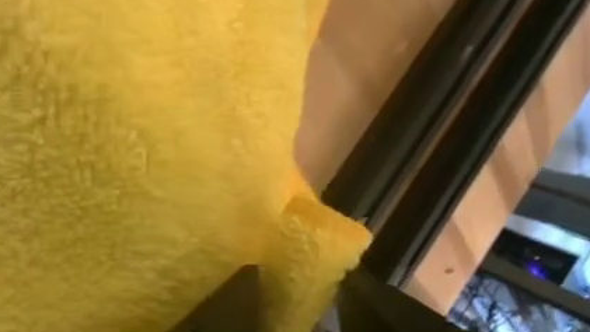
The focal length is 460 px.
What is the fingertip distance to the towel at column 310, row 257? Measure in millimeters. 9 millimeters
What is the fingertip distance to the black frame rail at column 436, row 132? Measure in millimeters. 141 millimeters
